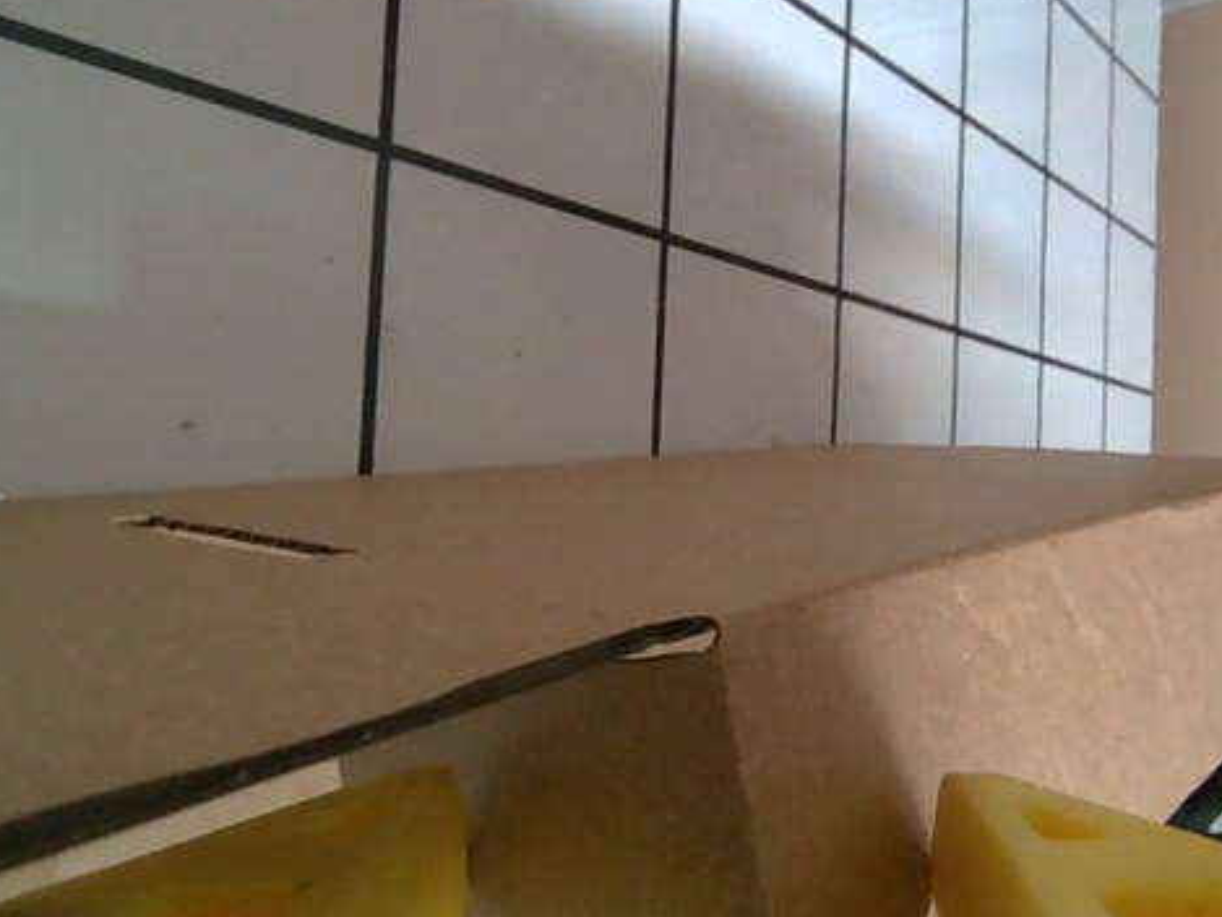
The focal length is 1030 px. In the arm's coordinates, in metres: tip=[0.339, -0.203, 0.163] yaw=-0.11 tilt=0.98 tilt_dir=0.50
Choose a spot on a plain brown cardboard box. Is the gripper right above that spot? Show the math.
Plain brown cardboard box: at (702, 824)
Where the gripper would land: (698, 821)
Error right in the picture ≈ -0.011 m
Error up in the picture ≈ 0.005 m
Picture right, in the arm's axes = (cos(yaw), sin(yaw)) = (cos(-0.11), sin(-0.11)) = (0.994, -0.110)
Picture up, in the arm's axes = (-sin(yaw), cos(yaw)) = (0.110, 0.994)
Move = error right × picture right + error up × picture up = -0.011 × (0.994, -0.110) + 0.005 × (0.110, 0.994) = (-0.010, 0.006) m
Target = tip + move = (0.339, -0.203) + (-0.010, 0.006) = (0.329, -0.197) m
Distance to move = √((-0.010)² + 0.006²) = 0.012 m
Lined up (within 0.02 m)? 0.012 < 0.02, so yes
